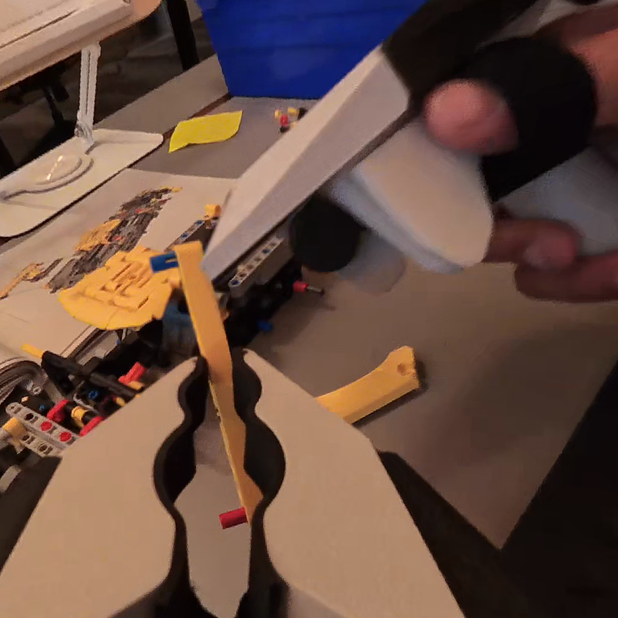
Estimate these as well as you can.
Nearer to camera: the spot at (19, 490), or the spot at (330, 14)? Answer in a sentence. The spot at (19, 490) is closest.
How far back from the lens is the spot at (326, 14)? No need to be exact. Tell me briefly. 55 cm from the camera.
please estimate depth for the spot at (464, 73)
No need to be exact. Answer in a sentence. I'd say 14 cm.
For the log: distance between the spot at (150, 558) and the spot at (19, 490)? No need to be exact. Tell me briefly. Around 3 cm.
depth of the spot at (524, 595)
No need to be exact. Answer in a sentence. The spot at (524, 595) sits about 7 cm away.
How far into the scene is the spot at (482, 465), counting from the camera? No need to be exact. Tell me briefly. Maybe 22 cm.
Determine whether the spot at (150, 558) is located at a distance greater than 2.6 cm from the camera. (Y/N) Y
